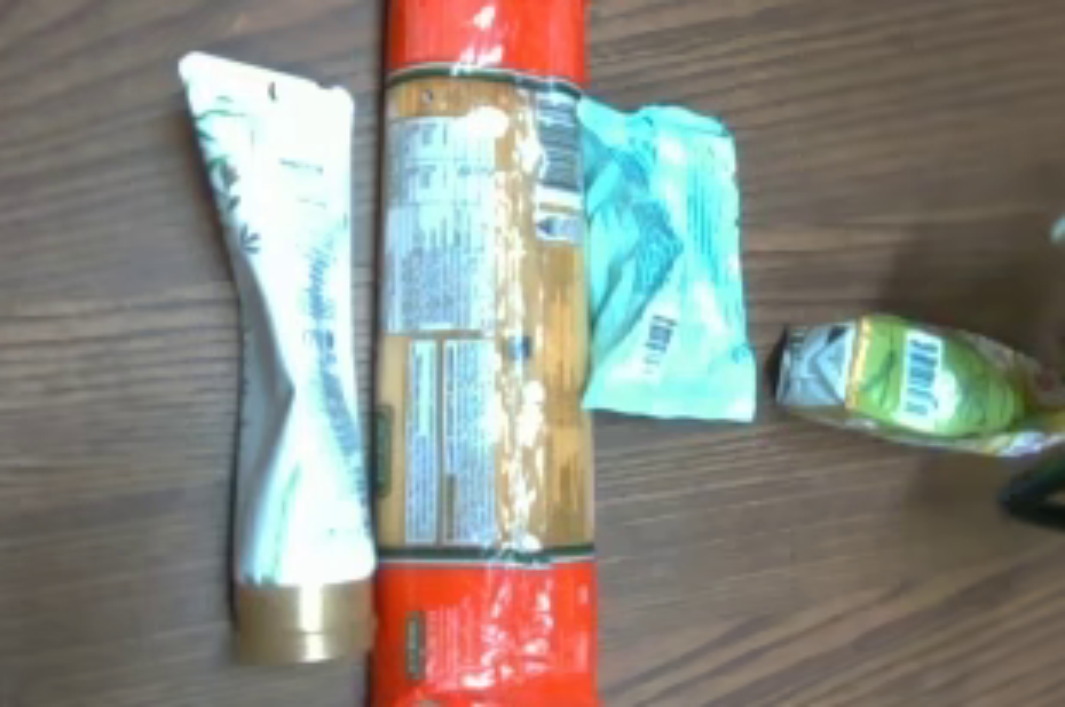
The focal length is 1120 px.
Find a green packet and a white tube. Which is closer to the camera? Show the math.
Green packet: pixel (908, 382), depth ≈ 44.4 cm
White tube: pixel (276, 125), depth ≈ 39.9 cm
Depths: 39.9 < 44.4
Answer: white tube
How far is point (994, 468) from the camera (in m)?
0.513
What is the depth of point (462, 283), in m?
0.412
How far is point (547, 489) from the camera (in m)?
0.414
